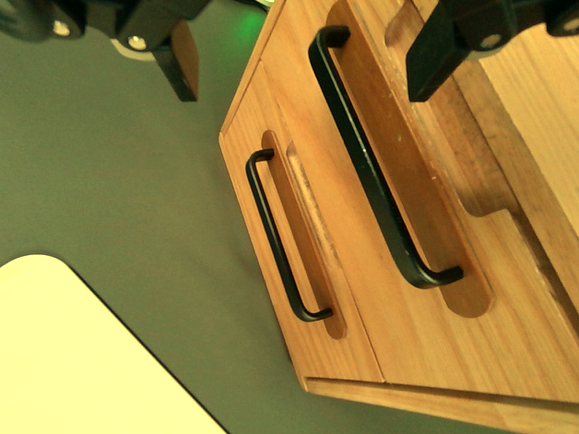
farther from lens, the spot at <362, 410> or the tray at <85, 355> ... the spot at <362, 410>
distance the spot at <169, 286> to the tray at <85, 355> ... 101 millimetres
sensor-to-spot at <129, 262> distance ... 384 millimetres
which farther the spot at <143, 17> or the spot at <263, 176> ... the spot at <263, 176>
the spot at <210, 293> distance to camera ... 408 millimetres
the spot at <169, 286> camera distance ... 392 millimetres
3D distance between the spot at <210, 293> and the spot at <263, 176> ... 149 millimetres
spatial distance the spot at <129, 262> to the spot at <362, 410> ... 325 millimetres
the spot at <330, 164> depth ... 278 millimetres
